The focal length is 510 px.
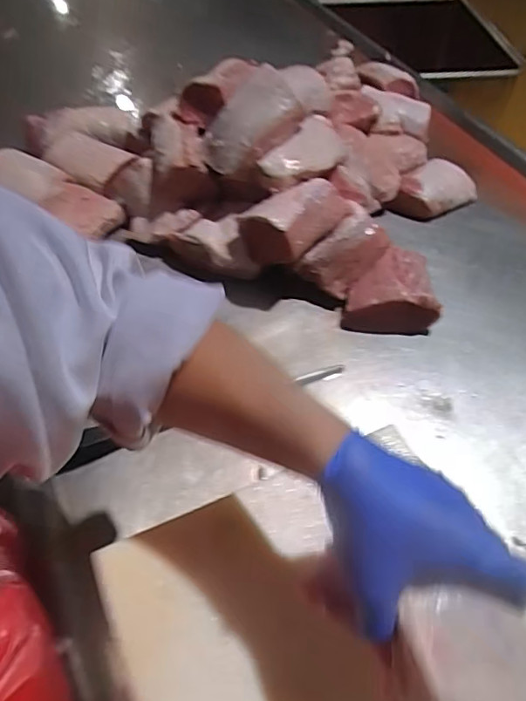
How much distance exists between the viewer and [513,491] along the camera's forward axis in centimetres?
68.5

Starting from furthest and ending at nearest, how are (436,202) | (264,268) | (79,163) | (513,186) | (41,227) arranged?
(513,186) → (436,202) → (79,163) → (264,268) → (41,227)

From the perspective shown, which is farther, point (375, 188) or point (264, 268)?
point (375, 188)

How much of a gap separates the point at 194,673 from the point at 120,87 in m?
1.331

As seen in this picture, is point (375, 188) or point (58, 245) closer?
point (58, 245)

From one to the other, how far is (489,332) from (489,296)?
0.328 feet

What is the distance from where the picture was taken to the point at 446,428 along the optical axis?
2.425 ft

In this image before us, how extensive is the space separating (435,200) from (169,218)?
21.31 inches

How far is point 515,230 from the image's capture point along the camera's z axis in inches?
43.42

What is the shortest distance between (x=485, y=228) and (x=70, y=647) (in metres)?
1.038

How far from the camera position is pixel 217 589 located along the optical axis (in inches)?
16.82

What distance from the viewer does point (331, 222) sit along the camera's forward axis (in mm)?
832

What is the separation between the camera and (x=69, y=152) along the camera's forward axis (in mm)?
946

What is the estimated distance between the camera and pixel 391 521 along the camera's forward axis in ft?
1.046

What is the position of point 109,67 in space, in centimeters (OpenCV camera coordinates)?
(-37.6, -69.3, 126.0)

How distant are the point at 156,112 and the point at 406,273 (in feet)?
1.762

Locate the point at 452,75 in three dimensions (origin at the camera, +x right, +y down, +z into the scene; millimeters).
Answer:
(815, -1184, 2235)

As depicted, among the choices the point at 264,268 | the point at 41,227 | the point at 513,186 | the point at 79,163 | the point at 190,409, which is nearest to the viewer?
the point at 41,227

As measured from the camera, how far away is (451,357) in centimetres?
82.8

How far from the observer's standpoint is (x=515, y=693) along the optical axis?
293 millimetres

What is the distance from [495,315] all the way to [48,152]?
2.840 feet

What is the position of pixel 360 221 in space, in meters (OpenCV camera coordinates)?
(0.160, -0.211, 0.846)

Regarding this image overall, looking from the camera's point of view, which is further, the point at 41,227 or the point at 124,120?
the point at 124,120
